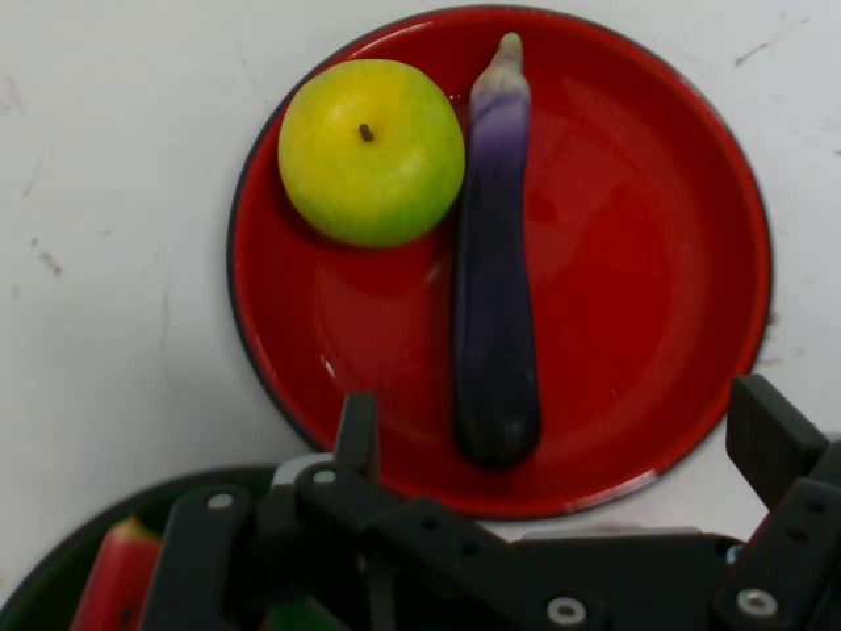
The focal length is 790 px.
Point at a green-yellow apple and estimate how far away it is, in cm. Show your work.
Pixel: (369, 151)
Endpoints: (371, 59), (371, 247)
Span in the image = 247 − 59 = 188 px
Actual span ≈ 7.7 cm
Distance = focal length × actual span / span in the image = 790 × 7.7 / 188 = 32.4 cm
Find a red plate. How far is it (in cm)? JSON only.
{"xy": [630, 263], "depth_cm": 37.2}
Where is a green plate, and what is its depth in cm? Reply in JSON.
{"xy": [158, 498], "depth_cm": 30.8}
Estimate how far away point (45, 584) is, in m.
0.299
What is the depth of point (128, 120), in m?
0.396
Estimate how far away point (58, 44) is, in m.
0.408
